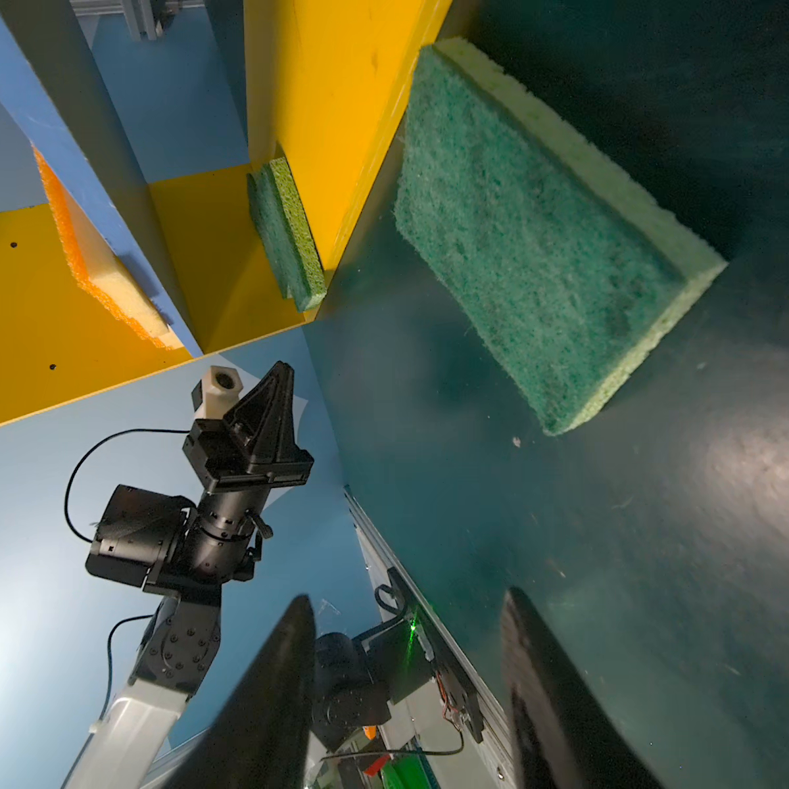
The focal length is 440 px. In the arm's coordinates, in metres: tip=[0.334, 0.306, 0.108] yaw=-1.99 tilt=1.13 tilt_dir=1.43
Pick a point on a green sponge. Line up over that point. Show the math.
Green sponge: pixel (573, 269)
Where the gripper would land: (692, 446)
Error right in the picture ~ -0.039 m
Error up in the picture ~ 0.040 m
Picture right, in the arm's axes = (cos(yaw), sin(yaw)) = (cos(-1.99), sin(-1.99)) = (-0.407, -0.913)
Picture up, in the arm's axes = (-sin(yaw), cos(yaw)) = (0.913, -0.407)
Move = error right * picture right + error up * picture up = -0.039 * (-0.407, -0.913) + 0.040 * (0.913, -0.407) = (0.052, 0.019) m
New position = tip + move = (0.334, 0.306) + (0.052, 0.019) = (0.386, 0.325) m
Length of the move = sqrt(0.052**2 + 0.019**2) = 0.055 m
Lined up before the move (within 0.02 m)? 0.055 >= 0.02, so no
